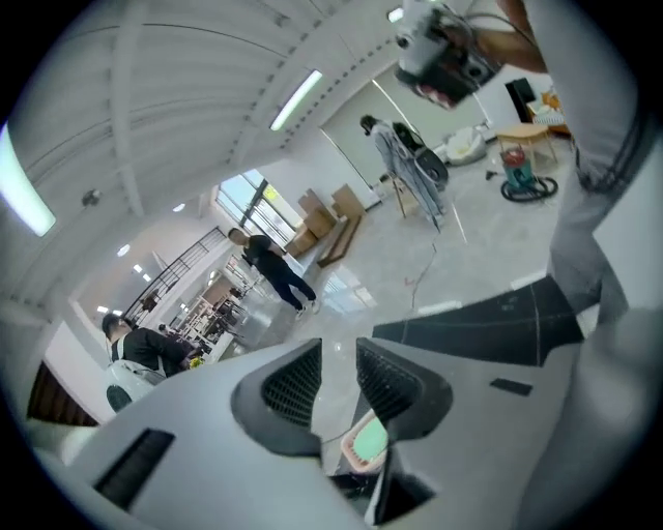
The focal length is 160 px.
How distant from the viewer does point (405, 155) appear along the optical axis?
138.2 centimetres

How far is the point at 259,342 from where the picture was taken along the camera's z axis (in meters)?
2.109

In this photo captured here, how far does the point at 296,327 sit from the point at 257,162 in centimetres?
350.0

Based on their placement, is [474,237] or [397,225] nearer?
[474,237]

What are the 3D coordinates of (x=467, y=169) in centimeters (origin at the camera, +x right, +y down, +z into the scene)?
(241.4, -172.3, 207.9)

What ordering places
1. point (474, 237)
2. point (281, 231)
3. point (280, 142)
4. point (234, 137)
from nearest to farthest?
point (474, 237)
point (234, 137)
point (280, 142)
point (281, 231)

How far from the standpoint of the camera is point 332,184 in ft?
13.283

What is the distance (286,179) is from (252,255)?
353.2 cm

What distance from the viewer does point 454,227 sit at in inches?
60.06

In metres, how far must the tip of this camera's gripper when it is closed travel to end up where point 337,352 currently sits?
1.581

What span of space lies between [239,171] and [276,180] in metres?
2.042

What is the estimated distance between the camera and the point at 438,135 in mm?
2463

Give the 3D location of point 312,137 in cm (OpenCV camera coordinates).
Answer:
(-58.0, -325.6, 336.1)

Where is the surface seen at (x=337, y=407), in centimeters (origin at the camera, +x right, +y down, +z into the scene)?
(1.8, 113.0, 97.4)

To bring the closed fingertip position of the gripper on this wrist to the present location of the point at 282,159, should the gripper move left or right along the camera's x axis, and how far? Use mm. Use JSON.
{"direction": "left", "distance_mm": 1415}

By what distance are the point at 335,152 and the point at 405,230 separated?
2833mm

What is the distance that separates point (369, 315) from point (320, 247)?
2.585 metres

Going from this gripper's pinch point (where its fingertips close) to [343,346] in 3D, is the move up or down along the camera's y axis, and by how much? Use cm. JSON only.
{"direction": "down", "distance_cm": 77.5}

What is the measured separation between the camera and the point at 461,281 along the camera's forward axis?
1.074 metres

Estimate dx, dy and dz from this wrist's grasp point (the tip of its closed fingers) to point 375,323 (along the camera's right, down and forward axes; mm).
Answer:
(379, 519, 1306)

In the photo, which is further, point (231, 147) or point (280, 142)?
point (280, 142)

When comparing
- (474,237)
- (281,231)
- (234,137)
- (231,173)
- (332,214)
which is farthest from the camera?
(281,231)

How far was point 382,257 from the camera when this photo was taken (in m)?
2.161

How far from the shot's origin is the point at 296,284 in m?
2.196

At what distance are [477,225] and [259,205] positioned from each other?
6433mm

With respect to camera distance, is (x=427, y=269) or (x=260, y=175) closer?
(x=427, y=269)

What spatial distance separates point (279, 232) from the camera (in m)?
6.178
